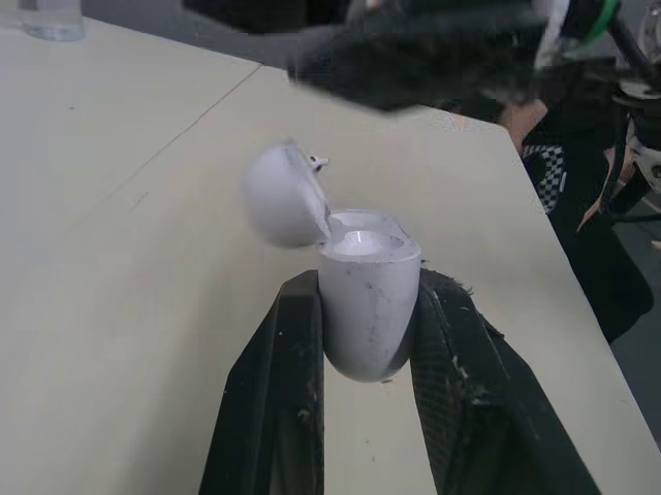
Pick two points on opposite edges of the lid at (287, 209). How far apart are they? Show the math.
Actual span ≈ 1.9 cm
Endpoints: (270, 149), (298, 246)
Span in pixels = √((298 − 270)² + (246 − 149)²) = 101 px
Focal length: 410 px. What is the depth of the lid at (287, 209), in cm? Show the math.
Distance from the camera = focal length × actual span / span in pixels = 410 × 1.9 / 101 = 7.7 cm
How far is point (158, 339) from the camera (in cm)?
21.6
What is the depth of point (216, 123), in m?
0.442
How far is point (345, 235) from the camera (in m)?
0.080
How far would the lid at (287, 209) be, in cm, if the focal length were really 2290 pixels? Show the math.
Distance from the camera = focal length × actual span / span in pixels = 2290 × 1.9 / 101 = 43.1 cm
